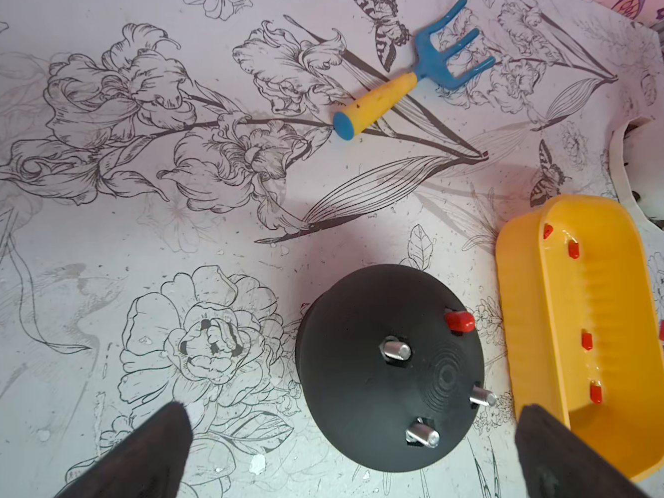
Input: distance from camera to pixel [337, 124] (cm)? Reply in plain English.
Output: The distance from the camera to pixel [337, 124] is 29.3 centimetres.
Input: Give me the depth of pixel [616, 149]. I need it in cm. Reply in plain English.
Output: The distance from the camera to pixel [616, 149] is 43.8 centimetres.
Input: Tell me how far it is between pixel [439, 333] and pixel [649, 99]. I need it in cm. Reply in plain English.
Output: The segment joining pixel [439, 333] and pixel [649, 99] has a length of 64.8 centimetres.
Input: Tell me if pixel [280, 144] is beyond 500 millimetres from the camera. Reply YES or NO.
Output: NO.
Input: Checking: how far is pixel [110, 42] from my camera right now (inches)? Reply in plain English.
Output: Measured from the camera, pixel [110, 42] is 9.7 inches away.
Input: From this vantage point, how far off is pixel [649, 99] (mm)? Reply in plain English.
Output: The z-distance from the camera to pixel [649, 99] is 518 millimetres.
